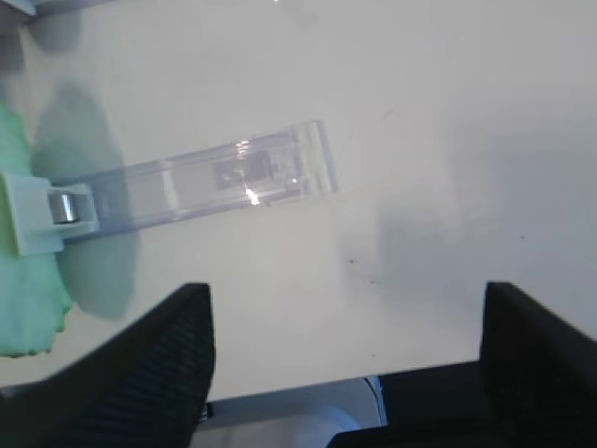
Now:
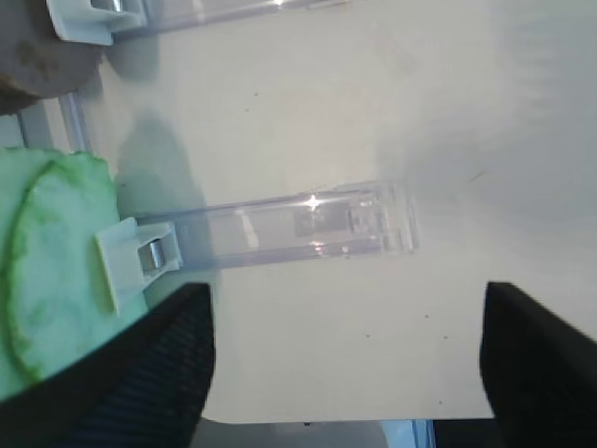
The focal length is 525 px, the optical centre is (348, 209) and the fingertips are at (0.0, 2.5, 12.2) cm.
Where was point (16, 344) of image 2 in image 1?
out of view
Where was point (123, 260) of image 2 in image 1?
[31, 205]
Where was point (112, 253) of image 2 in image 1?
[19, 197]
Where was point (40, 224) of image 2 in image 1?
out of view
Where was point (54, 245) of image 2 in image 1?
out of view
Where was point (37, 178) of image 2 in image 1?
out of view
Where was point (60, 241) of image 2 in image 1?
out of view
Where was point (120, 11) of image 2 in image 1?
out of view
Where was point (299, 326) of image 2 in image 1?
[221, 285]
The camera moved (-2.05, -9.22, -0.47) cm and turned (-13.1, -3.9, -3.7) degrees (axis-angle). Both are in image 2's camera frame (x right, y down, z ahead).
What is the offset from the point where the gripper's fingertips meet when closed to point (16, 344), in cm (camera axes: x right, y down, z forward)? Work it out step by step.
Match in image 1: out of view, so can't triangulate
Depth by eye ~ 19.0 cm
Right of the camera = (x - centre x) * depth / focal length = (16 - 348) * 19.0 / 525 = -12.0 cm
Down from the camera = (y - centre y) * depth / focal length = (344 - 209) * 19.0 / 525 = 4.9 cm
Offset = (right, down, depth) - fingertips = (-12.0, 4.9, 19.0) - (0.0, 2.5, 12.2) = (-12.0, 2.4, 6.8) cm
Between the fingers? no
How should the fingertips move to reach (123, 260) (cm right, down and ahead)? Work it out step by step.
Match in image 1: (31, 205)
Lens distortion: small
Without the rotation = (31, 205) rotated by (13.1, 3.9, 3.7) degrees = (74, 66)
Disparity in y = 66 - 260 = -194 px
Pixels from centre = 66 - 209 = -143 px
Depth = (focal length * move down - pixels from centre * move ahead) / disparity = (525 * (-9.22) - (-143) * (-0.47)) / (-194) = (-4840.5 - 67.21) / (-194) = -4907.71 / (-194) = 25.3 cm
Right of the camera = (x - centre x) * depth / focal length = (123 - 348) * 25.3 / 525 = -10.8 cm
Down from the camera = (y - centre y) * depth / focal length = (260 - 209) * 25.3 / 525 = 2.5 cm
Offset = (right, down, depth) - fingertips = (-10.8, 2.5, 25.3) - (0.0, 2.5, 12.2) = (-10.8, 0.0, 13.1) cm
Between the fingers? no
